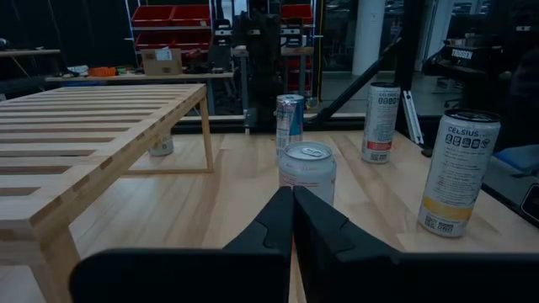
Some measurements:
Query: If the gripper were directly over the tall can at [468, 130] but should be over the blue can at [289, 101], which way should it shift to correct the error, right or left?
Result: Left
Query: To guide a person at the camera from the tall can at [468, 130] to the white can at [307, 165], do I say go right or left?
Result: Left
